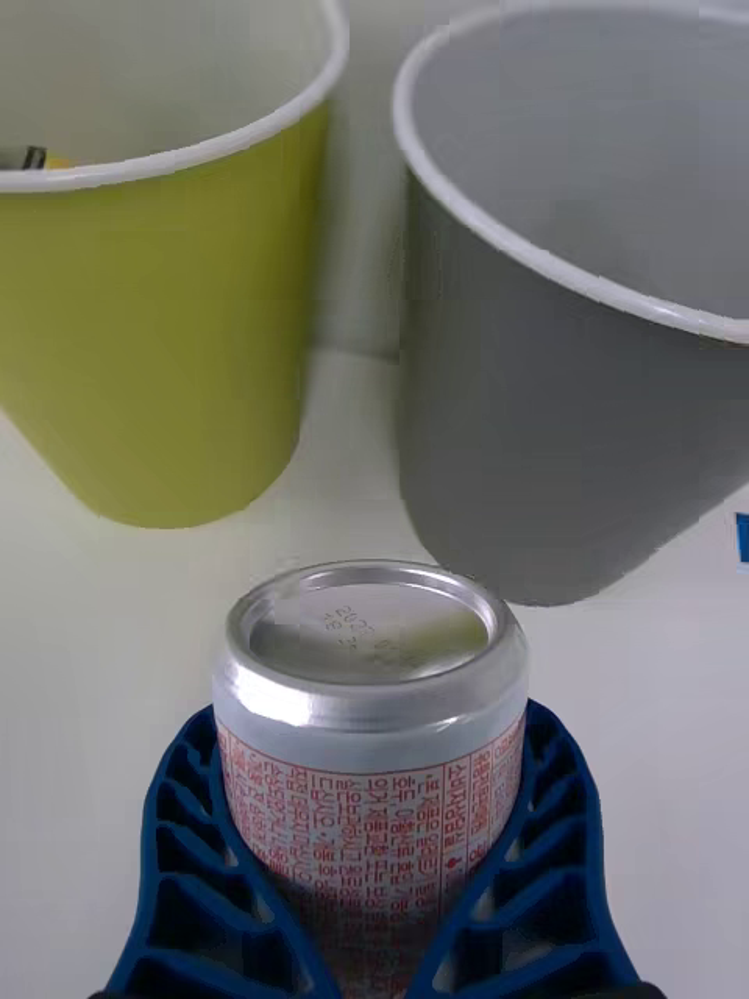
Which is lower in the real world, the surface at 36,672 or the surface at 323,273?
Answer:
surface at 36,672
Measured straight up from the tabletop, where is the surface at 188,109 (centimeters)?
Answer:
16.8
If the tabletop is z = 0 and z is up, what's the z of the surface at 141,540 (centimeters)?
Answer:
0.0
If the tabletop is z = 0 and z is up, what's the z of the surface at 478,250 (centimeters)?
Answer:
21.8
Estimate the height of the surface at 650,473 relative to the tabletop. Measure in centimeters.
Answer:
15.4
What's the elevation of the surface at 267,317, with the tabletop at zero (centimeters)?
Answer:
14.6
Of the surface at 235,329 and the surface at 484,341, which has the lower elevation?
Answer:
surface at 235,329
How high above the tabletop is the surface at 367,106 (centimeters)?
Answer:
17.1
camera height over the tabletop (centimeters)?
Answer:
32.4
